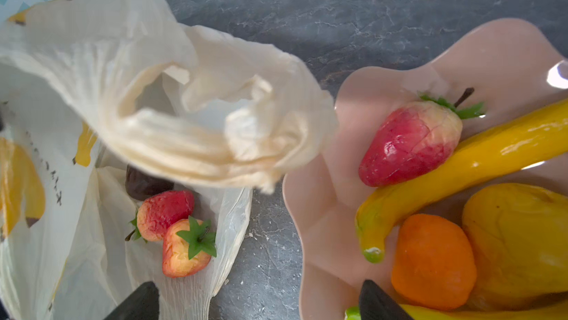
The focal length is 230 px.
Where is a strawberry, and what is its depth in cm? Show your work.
Location: (406, 145)
Endpoints: (358, 172), (480, 102)
Apparent size = sqrt((480 - 358)^2 + (172 - 102)^2) = 141 px
Physical size: about 11.2 cm
Depth = focal length * physical size / apparent size = 230 * 11.2 / 141 = 18.3 cm
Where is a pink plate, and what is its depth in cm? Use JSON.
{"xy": [320, 218], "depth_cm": 20.1}
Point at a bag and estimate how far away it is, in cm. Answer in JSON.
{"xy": [50, 183], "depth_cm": 17.5}
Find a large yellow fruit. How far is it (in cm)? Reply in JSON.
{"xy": [530, 240], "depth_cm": 13.2}
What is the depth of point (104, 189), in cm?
33.4
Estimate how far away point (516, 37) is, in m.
0.167
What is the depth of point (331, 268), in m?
0.189
